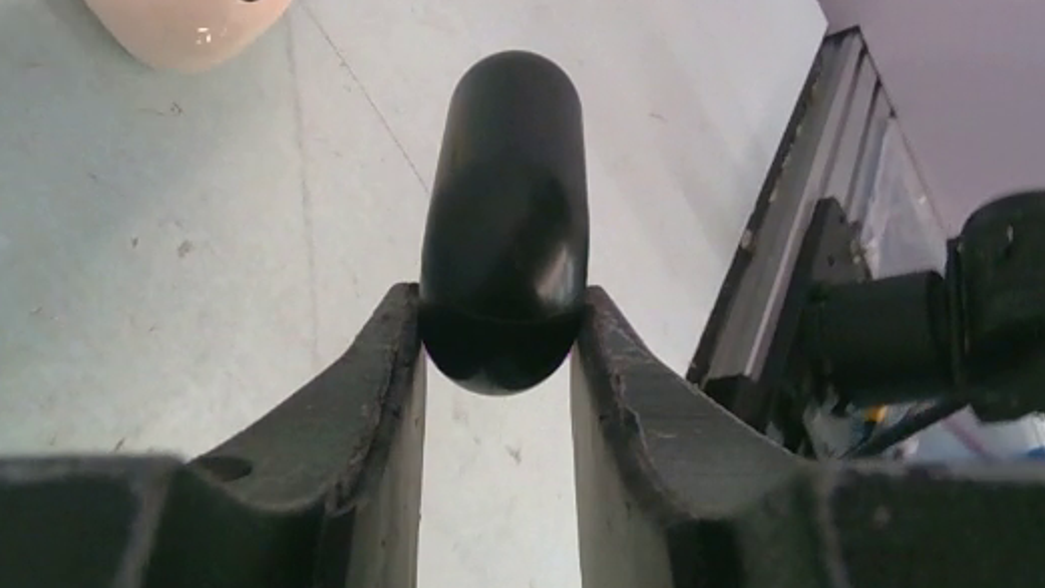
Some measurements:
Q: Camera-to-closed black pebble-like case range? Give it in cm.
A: 12.5 cm
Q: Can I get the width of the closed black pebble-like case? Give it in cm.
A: 2.5 cm
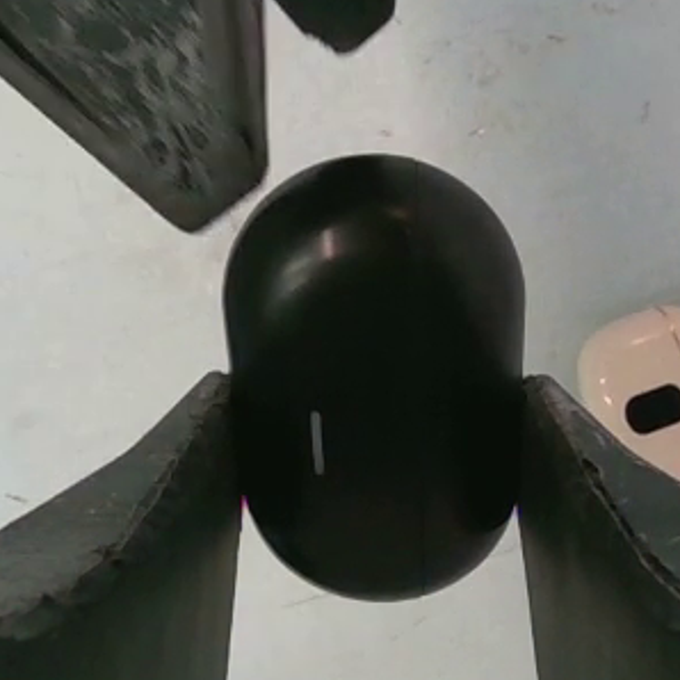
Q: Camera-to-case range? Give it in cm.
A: 12.5 cm
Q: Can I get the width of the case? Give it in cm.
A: 4.0 cm
